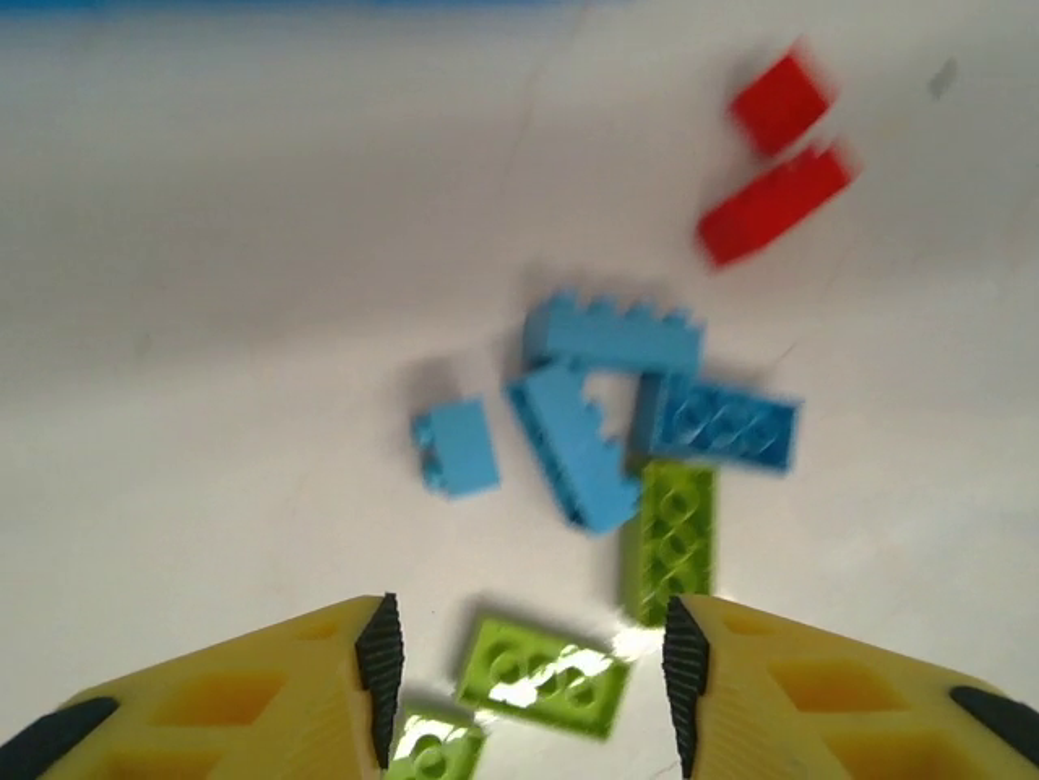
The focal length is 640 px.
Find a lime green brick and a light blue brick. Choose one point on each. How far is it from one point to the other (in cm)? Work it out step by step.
Lime green brick: at (439, 746), depth ~ 23.3 cm
Light blue brick: at (448, 434), depth ~ 22.0 cm
Offset in the image plane ~ 11.6 cm
Depth offset = 23.3 - 22.0 = 1.3 cm
Total distance = sqrt(offset in the image plane**2 + depth offset**2) = sqrt(11.6**2 + 1.3**2) = 11.7 cm
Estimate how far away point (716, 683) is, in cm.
7.6
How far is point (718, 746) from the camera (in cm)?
7.6
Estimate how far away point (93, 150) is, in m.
0.223
